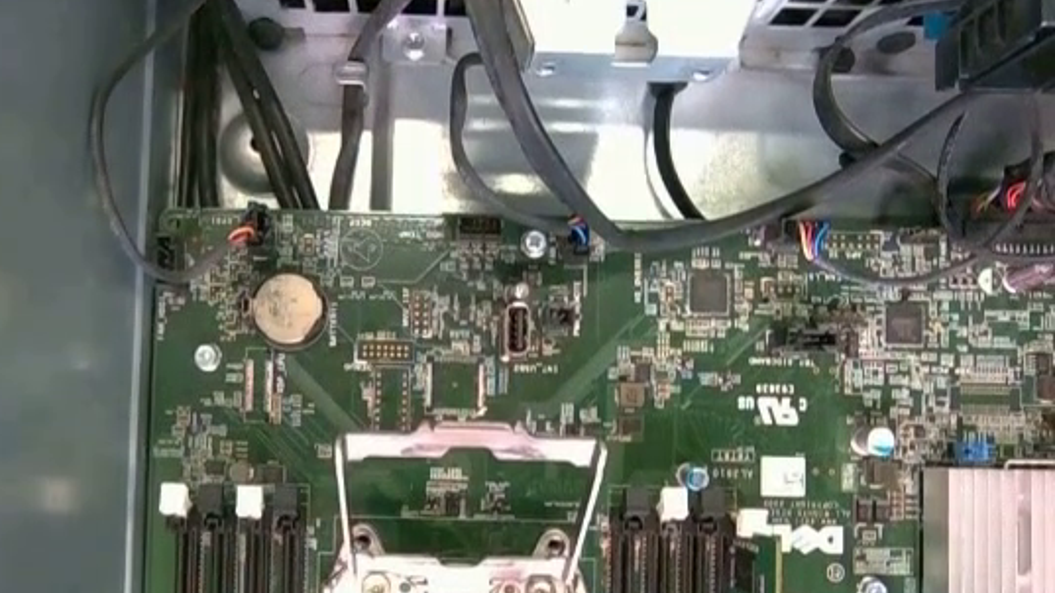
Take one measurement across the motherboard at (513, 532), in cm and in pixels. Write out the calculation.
Actual span: about 25.5 cm
Edges: (145, 521), (1041, 550)
Span in the image = sqrt((1041 - 145)^2 + (550 - 521)^2) = 896 px
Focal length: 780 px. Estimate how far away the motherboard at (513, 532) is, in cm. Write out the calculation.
Distance from the camera = focal length * actual span / span in the image = 780 * 25.5 / 896 = 22.2 cm
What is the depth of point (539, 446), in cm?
22.4
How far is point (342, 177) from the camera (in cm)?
24.1
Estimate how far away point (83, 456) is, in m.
0.190
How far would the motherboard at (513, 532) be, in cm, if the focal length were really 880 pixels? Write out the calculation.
Distance from the camera = focal length * actual span / span in the image = 880 * 25.5 / 896 = 25.0 cm
